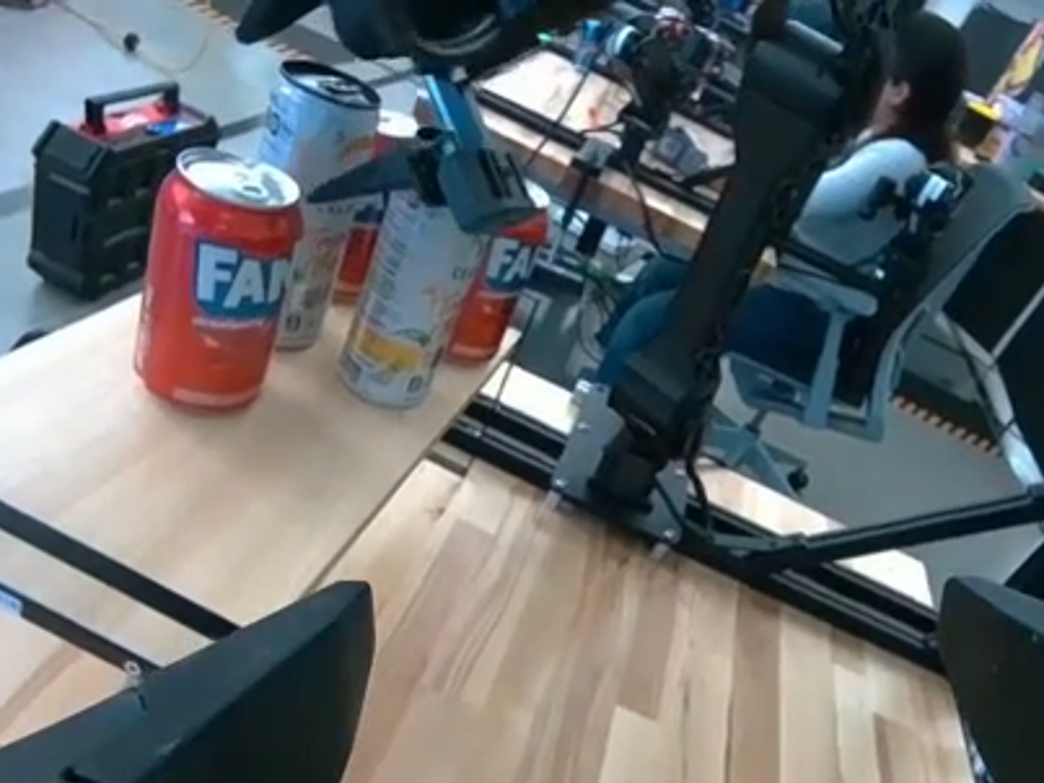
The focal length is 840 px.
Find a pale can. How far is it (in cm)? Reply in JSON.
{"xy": [431, 255], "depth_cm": 44.8}
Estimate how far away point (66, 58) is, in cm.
311.1
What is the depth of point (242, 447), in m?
0.43
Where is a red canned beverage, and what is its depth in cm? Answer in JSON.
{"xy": [511, 257], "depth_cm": 53.6}
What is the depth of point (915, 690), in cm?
76.4
